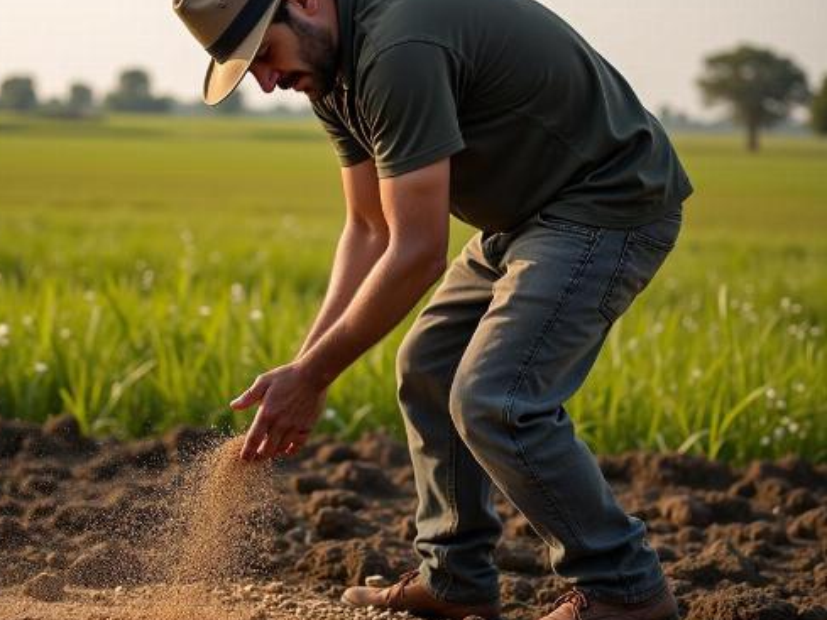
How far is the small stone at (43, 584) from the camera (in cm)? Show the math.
Endpoints: (22, 586), (65, 586)
Actual size ≈ 12.1 cm
Size in pixels = 65 − 22 = 43 px
Focal length ≈ 1530 px
Distance = focal length × actual size / size in pixels = 1530 × 12.1 / 43 = 430.5 cm
